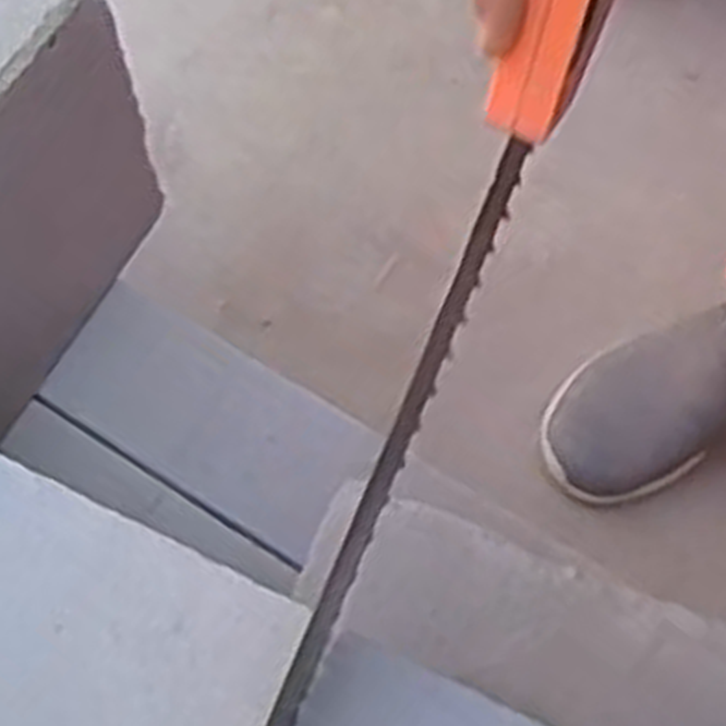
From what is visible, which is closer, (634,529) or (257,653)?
(257,653)

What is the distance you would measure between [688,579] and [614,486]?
8.2 cm

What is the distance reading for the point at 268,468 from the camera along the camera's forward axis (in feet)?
2.034

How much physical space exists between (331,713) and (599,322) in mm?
682

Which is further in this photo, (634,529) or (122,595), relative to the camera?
(634,529)

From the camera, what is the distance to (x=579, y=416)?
0.994m

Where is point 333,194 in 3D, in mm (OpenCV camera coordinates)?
(-25, -144, 1106)

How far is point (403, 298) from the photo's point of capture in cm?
108.1

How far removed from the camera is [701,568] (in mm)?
991

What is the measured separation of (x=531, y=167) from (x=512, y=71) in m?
0.716

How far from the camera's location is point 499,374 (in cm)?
107.1

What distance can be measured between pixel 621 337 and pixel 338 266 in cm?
23.5

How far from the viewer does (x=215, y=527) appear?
609 mm

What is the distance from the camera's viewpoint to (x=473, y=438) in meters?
1.054

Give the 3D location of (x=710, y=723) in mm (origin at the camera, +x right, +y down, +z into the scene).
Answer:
(126, 130, 507)

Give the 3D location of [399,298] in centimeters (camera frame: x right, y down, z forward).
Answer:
(3.0, -5.4, 108.1)

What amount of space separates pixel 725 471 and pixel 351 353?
296 millimetres

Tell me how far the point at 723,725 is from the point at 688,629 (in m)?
0.035

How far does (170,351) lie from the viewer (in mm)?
651

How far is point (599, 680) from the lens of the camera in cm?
51.3
